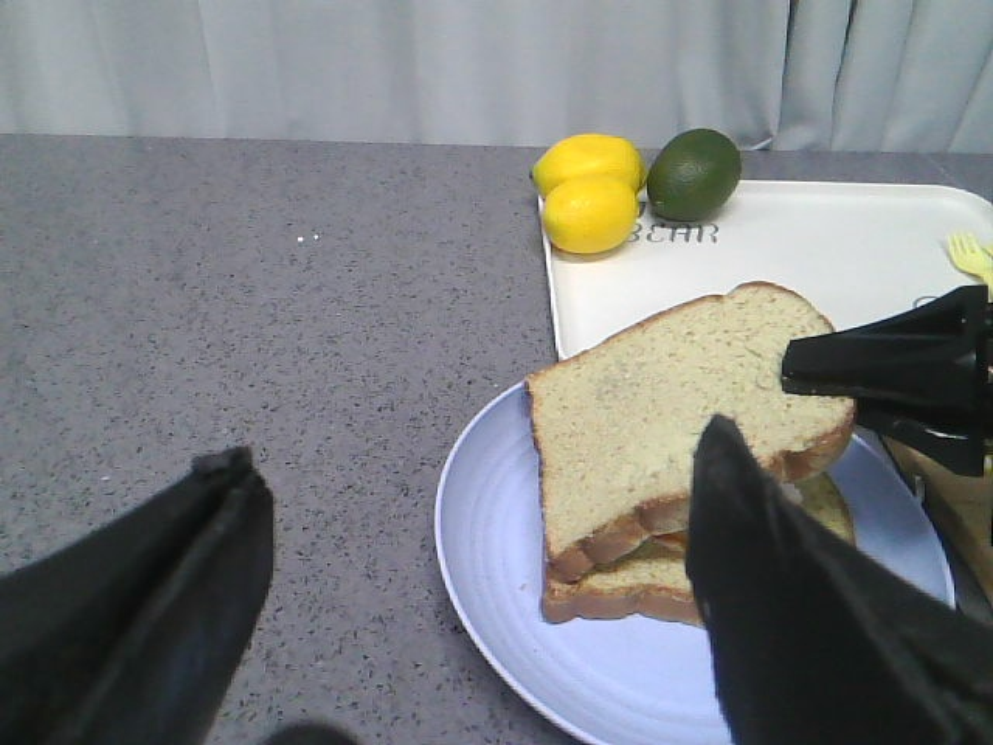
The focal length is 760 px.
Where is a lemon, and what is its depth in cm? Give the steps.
Pixel: (591, 210)
Opposite edges: (542, 214), (636, 214)
Span in the image = 636 - 542 = 94 px
Physical span: about 6.9 cm
Distance from the camera = focal length * physical span / span in the image = 760 * 6.9 / 94 = 55.8 cm
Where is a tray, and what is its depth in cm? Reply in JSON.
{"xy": [857, 247], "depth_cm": 59.4}
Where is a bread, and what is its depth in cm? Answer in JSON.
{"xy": [622, 410], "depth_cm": 34.6}
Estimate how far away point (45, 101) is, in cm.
69.4
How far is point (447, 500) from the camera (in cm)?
35.1
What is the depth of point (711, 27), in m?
0.67
